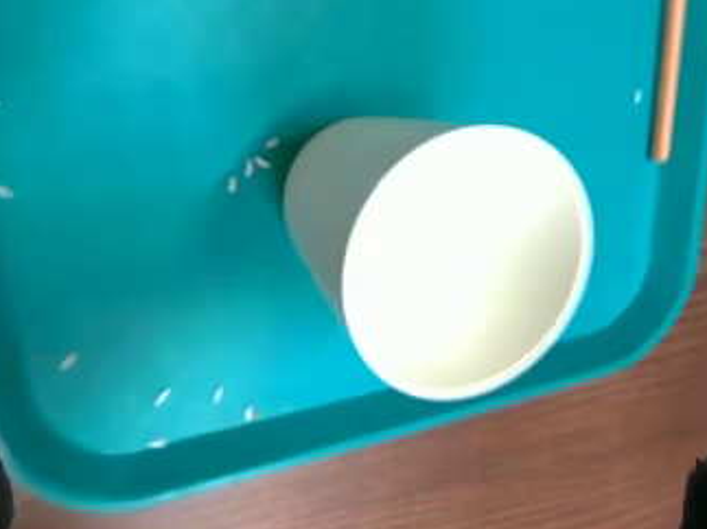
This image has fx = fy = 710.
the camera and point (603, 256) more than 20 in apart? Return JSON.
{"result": false}
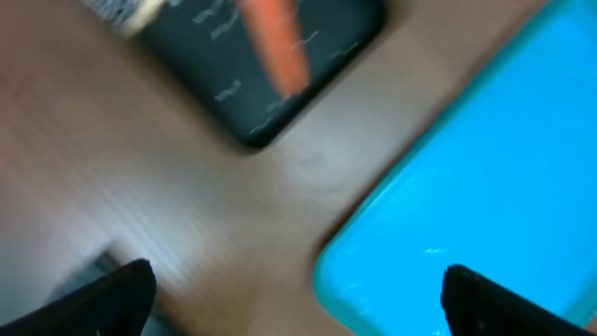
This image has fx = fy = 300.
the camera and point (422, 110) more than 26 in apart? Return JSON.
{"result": false}
